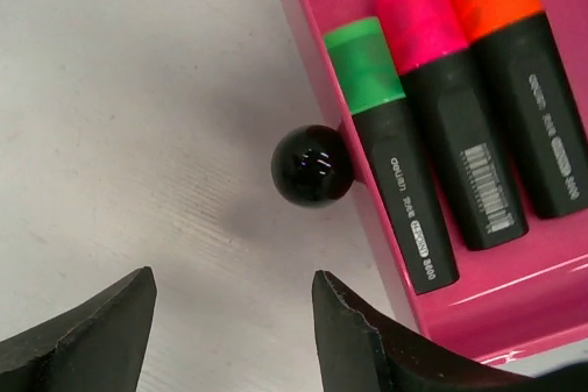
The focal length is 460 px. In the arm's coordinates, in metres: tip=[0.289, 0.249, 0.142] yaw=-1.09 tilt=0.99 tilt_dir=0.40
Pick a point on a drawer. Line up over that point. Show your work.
Drawer: pixel (548, 277)
Going straight down, the gripper lands at: (216, 279)
Gap right in the image ≈ 0.125 m
Gap up in the image ≈ 0.002 m
Image right, in the arm's axes = (cos(yaw), sin(yaw)) = (cos(-1.09), sin(-1.09)) = (0.462, -0.887)
Image up, in the arm's axes = (-sin(yaw), cos(yaw)) = (0.887, 0.462)
Move = gap right × image right + gap up × image up = 0.125 × (0.462, -0.887) + 0.002 × (0.887, 0.462) = (0.060, -0.110) m
Target = tip + move = (0.289, 0.249) + (0.060, -0.110) = (0.349, 0.139) m
Distance to move = √(0.060² + (-0.110)²) = 0.125 m
Lined up before the move (within 0.02 m)? 0.125 ≥ 0.02, so no
